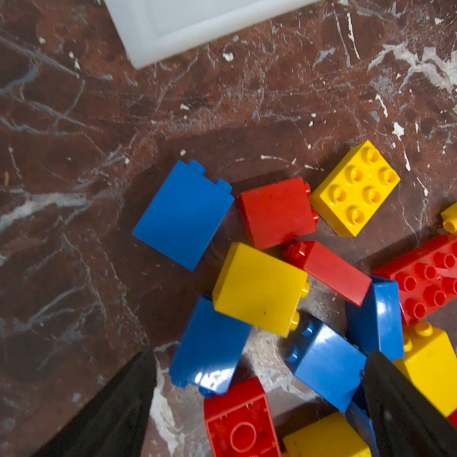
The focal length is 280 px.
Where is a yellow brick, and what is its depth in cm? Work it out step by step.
Pixel: (346, 199)
Opposite edges: (327, 222), (383, 159)
Size in the image = √((383 − 327)² + (222 − 159)²) = 84 px
True size ≈ 5.1 cm
Distance = focal length × true size / size in the image = 280 × 5.1 / 84 = 17.0 cm
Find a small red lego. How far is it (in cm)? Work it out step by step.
Pixel: (308, 256)
Opposite edges: (320, 280), (336, 255)
Size in the image = √((336 − 320)² + (280 − 255)²) = 30 px
True size ≈ 1.5 cm
Distance = focal length × true size / size in the image = 280 × 1.5 / 30 = 14.0 cm
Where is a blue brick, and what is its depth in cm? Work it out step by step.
Pixel: (187, 209)
Opposite edges: (162, 253), (207, 179)
Size in the image = √((207 − 162)² + (253 − 179)²) = 87 px
True size ≈ 3.8 cm
Distance = focal length × true size / size in the image = 280 × 3.8 / 87 = 12.2 cm
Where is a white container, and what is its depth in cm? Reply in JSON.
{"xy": [174, 6], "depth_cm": 12.9}
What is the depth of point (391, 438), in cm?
8.0
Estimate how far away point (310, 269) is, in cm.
14.4
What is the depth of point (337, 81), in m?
0.192
